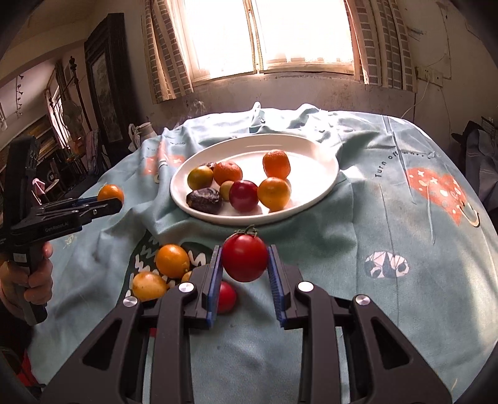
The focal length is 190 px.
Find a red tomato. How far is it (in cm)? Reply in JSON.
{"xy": [244, 257], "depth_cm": 10.4}
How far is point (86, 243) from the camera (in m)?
0.242
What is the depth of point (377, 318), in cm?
4.9
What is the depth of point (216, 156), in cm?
36.4
